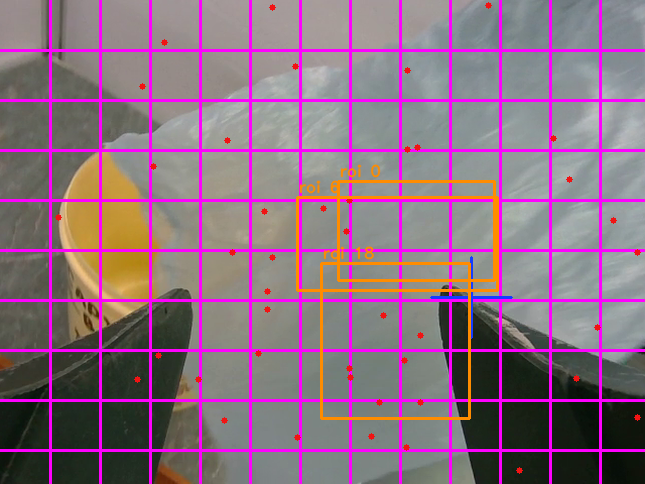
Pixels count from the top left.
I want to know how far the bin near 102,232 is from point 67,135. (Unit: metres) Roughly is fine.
about 0.35 m
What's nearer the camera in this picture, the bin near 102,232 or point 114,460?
point 114,460
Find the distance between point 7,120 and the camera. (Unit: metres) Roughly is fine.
about 0.69 m
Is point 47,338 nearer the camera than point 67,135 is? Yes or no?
yes
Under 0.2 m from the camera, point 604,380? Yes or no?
yes
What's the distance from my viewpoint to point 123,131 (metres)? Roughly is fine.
about 0.79 m
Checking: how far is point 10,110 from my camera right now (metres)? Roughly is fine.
about 0.71 m
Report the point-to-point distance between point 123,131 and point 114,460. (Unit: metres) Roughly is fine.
about 0.80 m
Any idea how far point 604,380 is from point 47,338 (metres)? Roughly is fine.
about 0.58 m
